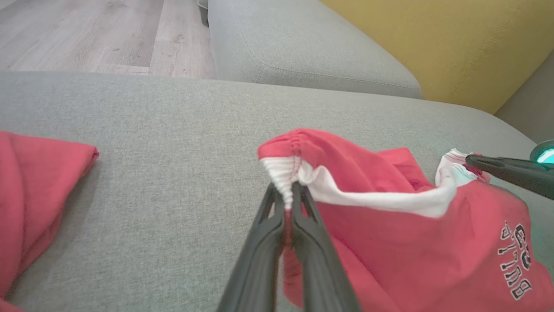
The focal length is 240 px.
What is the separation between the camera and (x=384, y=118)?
14.33 inches

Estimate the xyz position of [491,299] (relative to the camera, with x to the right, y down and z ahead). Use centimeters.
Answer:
(15.5, 10.3, 15.4)

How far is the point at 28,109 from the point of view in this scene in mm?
229

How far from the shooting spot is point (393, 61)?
0.740 metres

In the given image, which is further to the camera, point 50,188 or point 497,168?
point 497,168

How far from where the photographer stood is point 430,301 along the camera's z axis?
0.464 ft

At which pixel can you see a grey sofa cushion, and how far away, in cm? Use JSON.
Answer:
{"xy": [296, 45], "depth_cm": 60.1}

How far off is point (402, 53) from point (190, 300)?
0.976 m

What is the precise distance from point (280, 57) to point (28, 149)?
0.496 m

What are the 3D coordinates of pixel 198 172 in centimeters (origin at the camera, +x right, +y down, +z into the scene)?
(-6.8, 1.5, 21.2)

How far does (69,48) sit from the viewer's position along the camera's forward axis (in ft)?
3.399

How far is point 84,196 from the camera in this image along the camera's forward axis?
0.176m

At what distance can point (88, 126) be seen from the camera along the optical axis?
227mm

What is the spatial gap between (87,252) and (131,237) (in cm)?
2.5

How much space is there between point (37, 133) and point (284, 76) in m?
0.448

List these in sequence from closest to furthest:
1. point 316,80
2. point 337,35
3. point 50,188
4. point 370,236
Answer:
point 370,236, point 50,188, point 316,80, point 337,35

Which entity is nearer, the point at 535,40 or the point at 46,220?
the point at 46,220

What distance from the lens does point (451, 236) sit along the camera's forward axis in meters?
0.150
